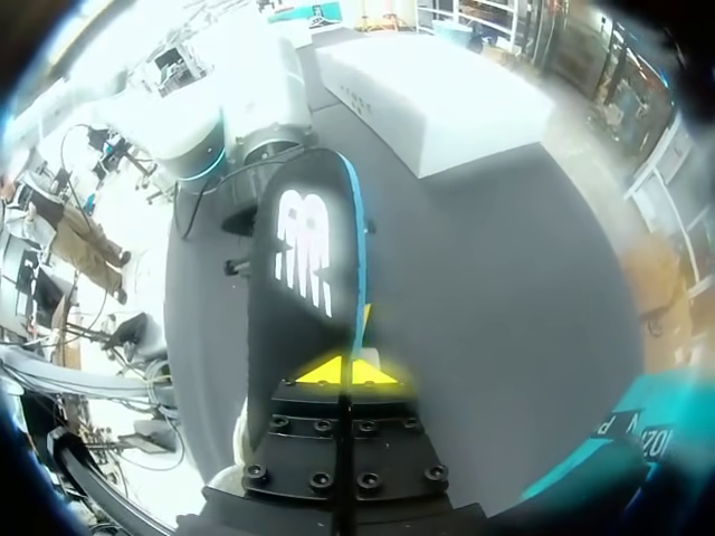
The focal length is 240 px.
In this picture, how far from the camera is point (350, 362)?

Roughly 11.4 cm.

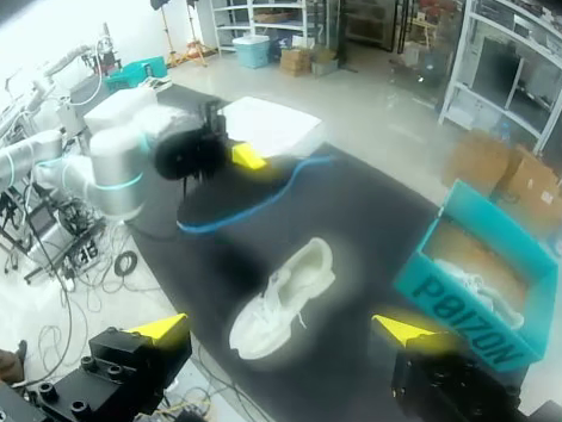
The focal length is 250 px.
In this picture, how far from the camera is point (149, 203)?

Roughly 75.0 cm.

